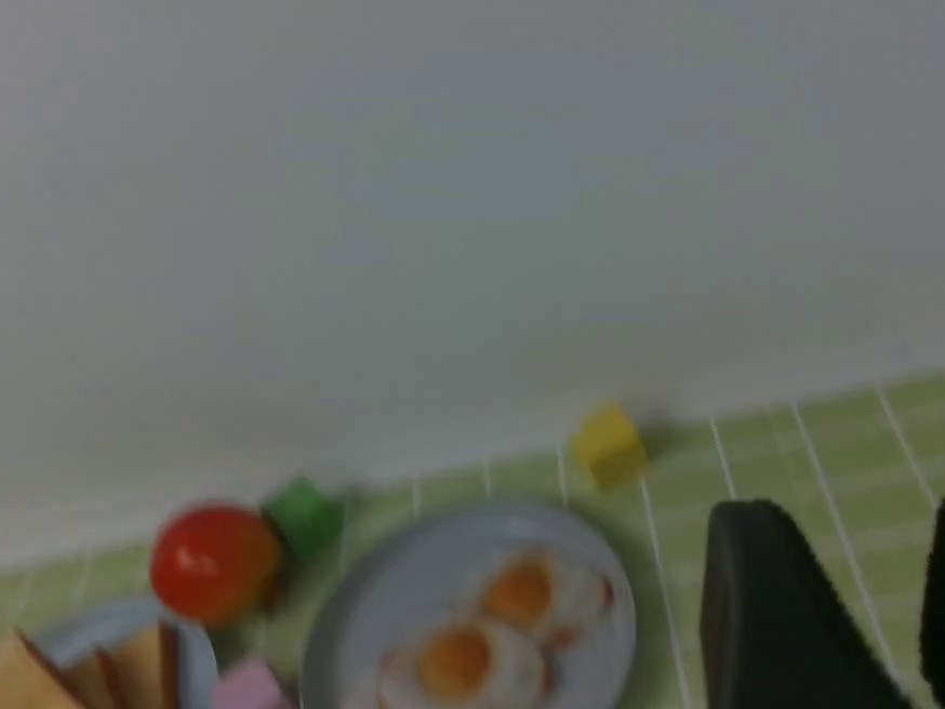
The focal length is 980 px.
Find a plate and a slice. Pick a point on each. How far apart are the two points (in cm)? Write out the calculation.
Plate: pixel (404, 588), depth ≈ 60.2 cm
Slice: pixel (145, 656), depth ≈ 60.0 cm
Gap in the image plane ≈ 16.3 cm
Depth gap = 60.2 - 60.0 = 0.2 cm
Total distance = √(gap in the image plane² + depth gap²) = √(16.3² + 0.2²) = 16.3 cm
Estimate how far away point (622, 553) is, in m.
0.576
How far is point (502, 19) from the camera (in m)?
0.464
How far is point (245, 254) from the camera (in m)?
0.554
